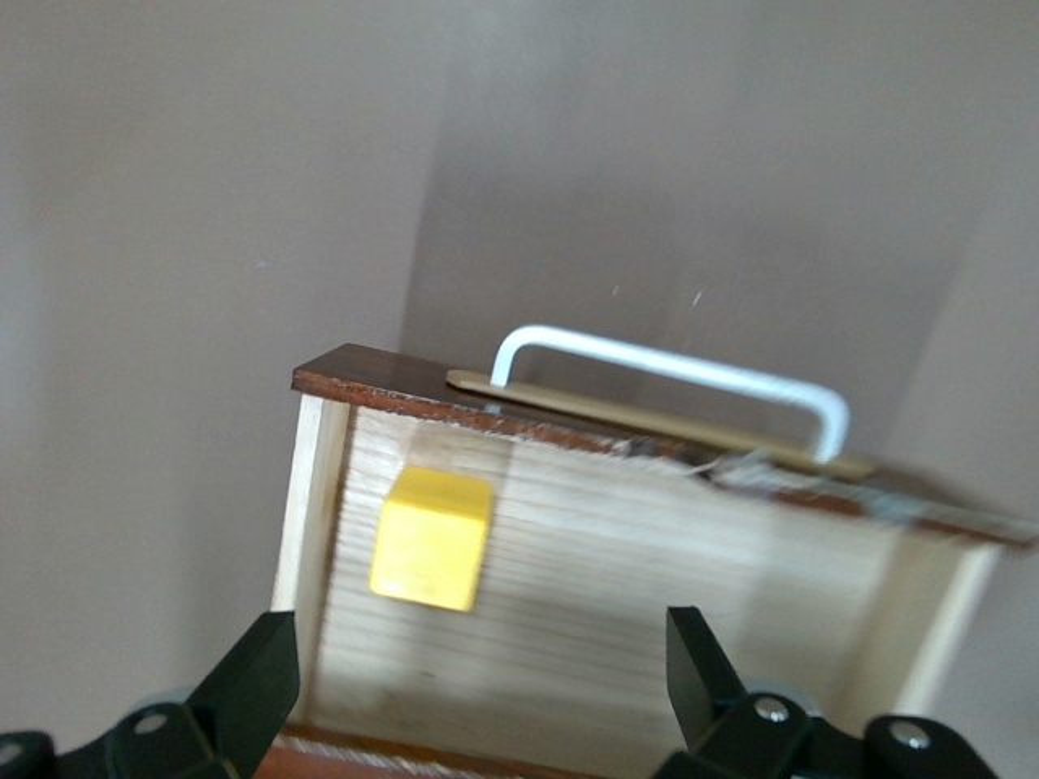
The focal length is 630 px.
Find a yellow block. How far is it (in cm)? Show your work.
Location: (434, 520)
Opposite edges: (418, 600), (444, 473)
Apparent span = sqrt((444 - 418)^2 + (600 - 473)^2) = 130 px
Actual span: about 6.3 cm
Depth = focal length * actual span / apparent span = 630 * 6.3 / 130 = 30.5 cm
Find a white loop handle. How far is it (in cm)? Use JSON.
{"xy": [758, 385], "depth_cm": 34.6}
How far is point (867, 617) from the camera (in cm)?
34.6
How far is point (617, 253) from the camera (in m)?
0.41
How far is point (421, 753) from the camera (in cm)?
34.7
